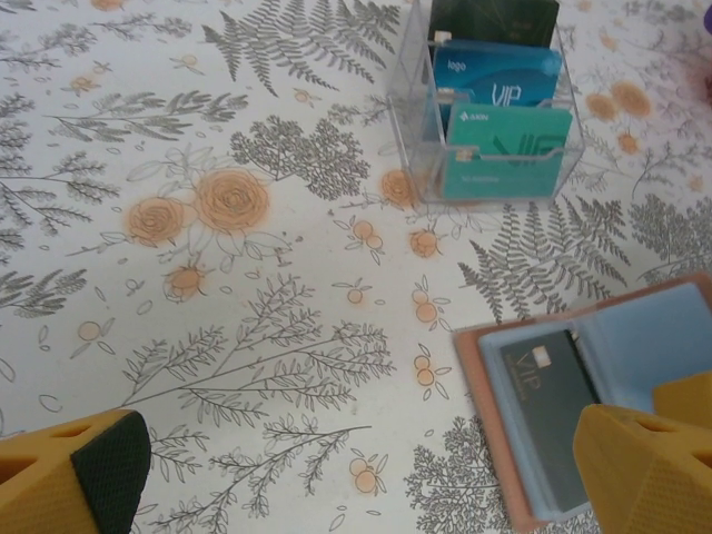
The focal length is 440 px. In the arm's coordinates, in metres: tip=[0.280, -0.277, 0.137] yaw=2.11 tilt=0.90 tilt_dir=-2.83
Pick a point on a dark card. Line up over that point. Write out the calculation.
Dark card: at (551, 406)
Spot straight below the gripper: (289, 450)
Offset right in the picture ~ 0.141 m
Offset up in the picture ~ 0.021 m
Picture right, in the arm's axes = (cos(yaw), sin(yaw)) = (cos(2.11), sin(2.11)) = (-0.513, 0.858)
Picture up, in the arm's axes = (-sin(yaw), cos(yaw)) = (-0.858, -0.513)
Move = offset right * picture right + offset up * picture up = 0.141 * (-0.513, 0.858) + 0.021 * (-0.858, -0.513) = (-0.090, 0.110) m
New position = tip + move = (0.280, -0.277) + (-0.090, 0.110) = (0.190, -0.167) m
Distance to move = sqrt((-0.090)**2 + 0.110**2) = 0.142 m
Already lined up (within 0.02 m)? 0.142 >= 0.02, so no
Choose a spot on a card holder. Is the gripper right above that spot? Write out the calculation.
Card holder: at (632, 347)
Spot straight below the gripper: (289, 450)
Offset right in the picture ~ 0.194 m
Offset up in the picture ~ 0.053 m
Picture right, in the arm's axes = (cos(yaw), sin(yaw)) = (cos(2.11), sin(2.11)) = (-0.513, 0.858)
Picture up, in the arm's axes = (-sin(yaw), cos(yaw)) = (-0.858, -0.513)
Move = offset right * picture right + offset up * picture up = 0.194 * (-0.513, 0.858) + 0.053 * (-0.858, -0.513) = (-0.145, 0.139) m
New position = tip + move = (0.280, -0.277) + (-0.145, 0.139) = (0.135, -0.138) m
Distance to move = sqrt((-0.145)**2 + 0.139**2) = 0.201 m
Lined up (within 0.02 m)? 0.201 >= 0.02, so no
